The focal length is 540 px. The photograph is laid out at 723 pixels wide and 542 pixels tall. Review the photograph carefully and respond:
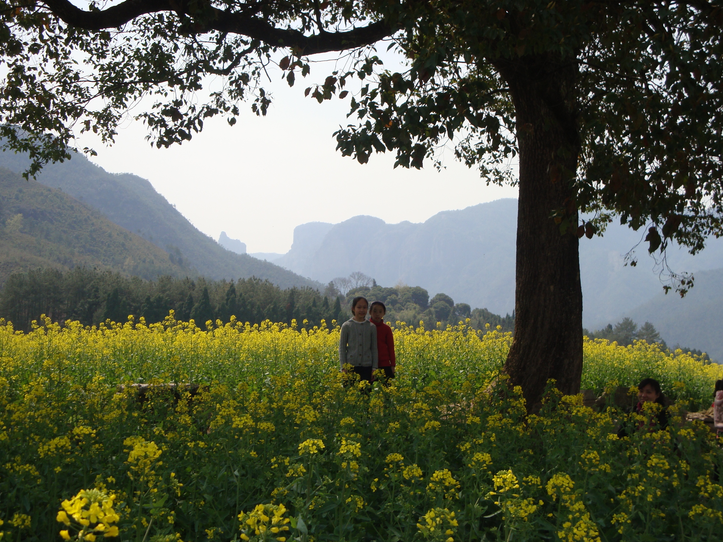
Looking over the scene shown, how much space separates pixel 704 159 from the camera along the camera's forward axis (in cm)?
589

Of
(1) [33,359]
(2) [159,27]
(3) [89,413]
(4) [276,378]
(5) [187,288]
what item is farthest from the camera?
(5) [187,288]

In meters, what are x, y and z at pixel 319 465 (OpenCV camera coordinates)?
(-0.32, 1.48, 4.11)

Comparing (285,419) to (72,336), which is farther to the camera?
(72,336)

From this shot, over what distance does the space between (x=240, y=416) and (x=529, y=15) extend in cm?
434

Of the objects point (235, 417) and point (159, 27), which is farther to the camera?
point (159, 27)

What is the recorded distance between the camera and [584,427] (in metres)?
4.75

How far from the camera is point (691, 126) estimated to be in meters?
5.08

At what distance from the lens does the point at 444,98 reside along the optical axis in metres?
5.10

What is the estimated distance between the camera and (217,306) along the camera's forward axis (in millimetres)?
65355

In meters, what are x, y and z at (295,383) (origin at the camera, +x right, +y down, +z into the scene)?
(-0.81, 1.39, 6.67)

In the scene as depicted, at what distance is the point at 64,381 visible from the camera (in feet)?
26.1

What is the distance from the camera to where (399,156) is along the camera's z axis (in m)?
5.14

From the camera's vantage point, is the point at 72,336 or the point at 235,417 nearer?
the point at 235,417

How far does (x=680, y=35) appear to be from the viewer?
5785mm

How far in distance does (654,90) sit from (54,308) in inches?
2976

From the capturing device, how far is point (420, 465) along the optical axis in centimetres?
438

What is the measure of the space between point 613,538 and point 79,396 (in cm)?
510

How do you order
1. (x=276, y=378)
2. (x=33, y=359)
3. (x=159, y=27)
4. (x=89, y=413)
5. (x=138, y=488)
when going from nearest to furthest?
(x=138, y=488)
(x=89, y=413)
(x=276, y=378)
(x=159, y=27)
(x=33, y=359)

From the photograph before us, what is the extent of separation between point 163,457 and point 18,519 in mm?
1325

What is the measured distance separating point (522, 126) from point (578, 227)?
1336mm

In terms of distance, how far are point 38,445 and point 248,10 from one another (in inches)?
230

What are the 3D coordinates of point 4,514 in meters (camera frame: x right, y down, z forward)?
(-2.22, 1.51, 3.31)
